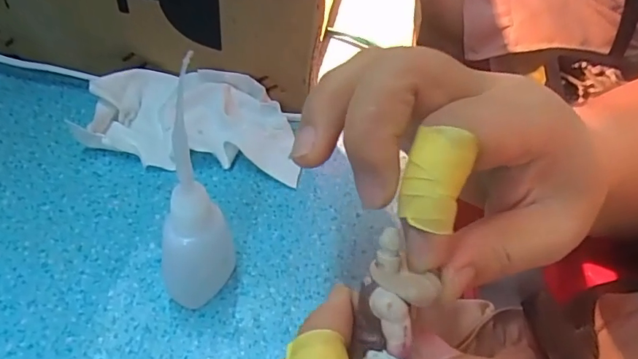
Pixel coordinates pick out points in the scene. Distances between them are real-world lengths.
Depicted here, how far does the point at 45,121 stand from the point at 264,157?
0.449 ft

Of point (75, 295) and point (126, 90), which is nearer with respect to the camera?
point (75, 295)

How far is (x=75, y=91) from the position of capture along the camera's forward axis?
310 millimetres

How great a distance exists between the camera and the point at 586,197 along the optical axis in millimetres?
166

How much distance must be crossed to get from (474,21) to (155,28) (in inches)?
23.48

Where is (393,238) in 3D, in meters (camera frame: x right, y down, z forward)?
(0.021, 0.017, 0.138)

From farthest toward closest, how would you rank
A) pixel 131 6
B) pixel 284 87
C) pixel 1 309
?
pixel 284 87 > pixel 131 6 > pixel 1 309

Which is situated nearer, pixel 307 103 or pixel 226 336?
pixel 307 103

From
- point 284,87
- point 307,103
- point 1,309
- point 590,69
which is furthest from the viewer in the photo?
point 590,69

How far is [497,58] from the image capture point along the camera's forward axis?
720 millimetres

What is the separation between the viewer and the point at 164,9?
0.265m

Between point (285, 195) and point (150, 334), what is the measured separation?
10.0cm

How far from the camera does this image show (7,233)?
239 millimetres

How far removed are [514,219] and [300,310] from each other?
11.1 cm

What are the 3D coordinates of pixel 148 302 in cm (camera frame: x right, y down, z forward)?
(-7.8, 5.6, 22.2)

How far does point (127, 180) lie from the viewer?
266 mm

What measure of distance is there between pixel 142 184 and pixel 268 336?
0.112 metres

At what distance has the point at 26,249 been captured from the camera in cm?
23.4

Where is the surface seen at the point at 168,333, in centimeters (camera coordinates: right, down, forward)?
(-6.6, 6.8, 21.4)

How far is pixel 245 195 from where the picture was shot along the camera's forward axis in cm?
26.8

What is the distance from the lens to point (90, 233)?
243mm

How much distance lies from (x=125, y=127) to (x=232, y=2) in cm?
9.7

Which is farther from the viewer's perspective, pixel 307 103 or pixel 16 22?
pixel 16 22
